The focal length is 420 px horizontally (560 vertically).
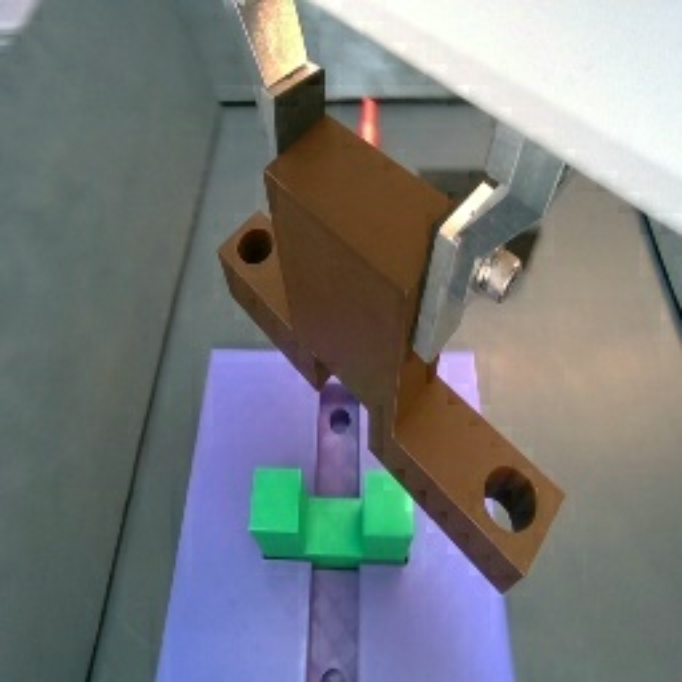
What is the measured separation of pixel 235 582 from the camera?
0.956 feet

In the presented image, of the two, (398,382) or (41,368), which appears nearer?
(398,382)

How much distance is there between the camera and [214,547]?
0.302 m

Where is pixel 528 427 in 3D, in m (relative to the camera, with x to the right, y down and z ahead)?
(0.182, 0.058, 0.386)

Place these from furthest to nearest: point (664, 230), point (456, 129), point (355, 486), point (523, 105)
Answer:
1. point (456, 129)
2. point (664, 230)
3. point (355, 486)
4. point (523, 105)

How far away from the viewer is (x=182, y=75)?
0.555 meters

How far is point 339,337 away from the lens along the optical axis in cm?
17.5

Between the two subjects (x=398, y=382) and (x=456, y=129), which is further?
(x=456, y=129)

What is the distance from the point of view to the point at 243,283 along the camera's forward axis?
24.0cm

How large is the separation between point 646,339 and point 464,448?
1.145 ft

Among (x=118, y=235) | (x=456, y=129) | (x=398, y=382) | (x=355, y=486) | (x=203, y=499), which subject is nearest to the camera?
(x=398, y=382)

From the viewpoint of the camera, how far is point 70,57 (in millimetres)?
434

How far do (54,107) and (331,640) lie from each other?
0.444 metres

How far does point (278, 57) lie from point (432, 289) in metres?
0.083

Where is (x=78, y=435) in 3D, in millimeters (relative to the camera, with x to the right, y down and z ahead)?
(-216, 58, 351)

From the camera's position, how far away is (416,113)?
1.919 feet

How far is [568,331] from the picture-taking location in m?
0.427

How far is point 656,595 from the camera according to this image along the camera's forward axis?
324 millimetres

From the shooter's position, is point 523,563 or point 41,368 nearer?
point 523,563

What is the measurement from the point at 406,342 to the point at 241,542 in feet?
0.696

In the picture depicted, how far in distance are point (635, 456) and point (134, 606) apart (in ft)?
1.451

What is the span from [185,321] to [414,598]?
31.4cm

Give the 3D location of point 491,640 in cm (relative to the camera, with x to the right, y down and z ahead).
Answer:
(10.3, 14.5, 26.9)
